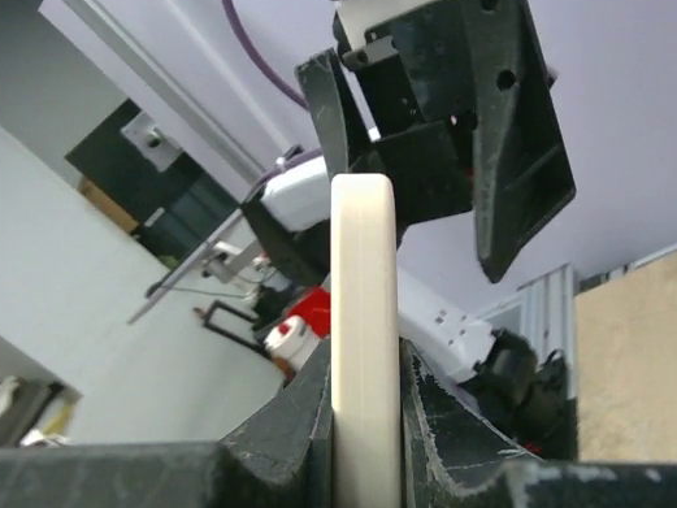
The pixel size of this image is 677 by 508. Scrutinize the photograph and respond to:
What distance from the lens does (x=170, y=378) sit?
2.90 metres

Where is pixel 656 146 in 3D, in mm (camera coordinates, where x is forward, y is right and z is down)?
(719, 419, -142)

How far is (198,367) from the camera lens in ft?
10.00

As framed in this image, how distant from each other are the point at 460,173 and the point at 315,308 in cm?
129.0

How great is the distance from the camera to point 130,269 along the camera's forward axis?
9.886 ft

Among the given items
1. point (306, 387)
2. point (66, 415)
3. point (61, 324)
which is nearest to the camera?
point (306, 387)

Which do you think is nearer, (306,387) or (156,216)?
(306,387)

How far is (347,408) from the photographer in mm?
95

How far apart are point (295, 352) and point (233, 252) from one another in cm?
41.8

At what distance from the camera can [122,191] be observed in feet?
4.20

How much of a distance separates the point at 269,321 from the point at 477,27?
1.71 m

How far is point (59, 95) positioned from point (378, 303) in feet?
11.69

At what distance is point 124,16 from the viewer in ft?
3.11

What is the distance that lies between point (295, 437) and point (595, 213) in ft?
2.70

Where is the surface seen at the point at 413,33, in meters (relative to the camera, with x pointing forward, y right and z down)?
(0.254, 0.034, -0.098)

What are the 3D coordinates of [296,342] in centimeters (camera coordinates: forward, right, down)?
(108.5, -7.8, 17.0)

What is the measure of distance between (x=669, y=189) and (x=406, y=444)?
0.80m

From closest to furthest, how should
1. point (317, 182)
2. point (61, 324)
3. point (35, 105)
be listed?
point (317, 182), point (61, 324), point (35, 105)

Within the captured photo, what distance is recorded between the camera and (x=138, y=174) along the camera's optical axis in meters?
1.28

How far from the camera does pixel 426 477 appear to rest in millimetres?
66

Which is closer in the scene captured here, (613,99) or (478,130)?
(478,130)

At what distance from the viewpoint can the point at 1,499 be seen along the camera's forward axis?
3.4 cm
